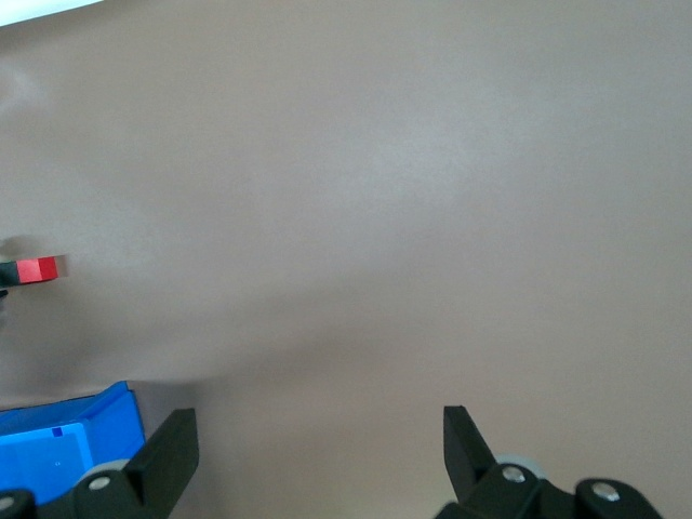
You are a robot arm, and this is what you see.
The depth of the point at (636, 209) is 628 millimetres.
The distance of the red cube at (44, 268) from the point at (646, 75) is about 965 millimetres.
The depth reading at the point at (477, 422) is 680 millimetres.
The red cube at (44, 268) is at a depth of 664 millimetres.
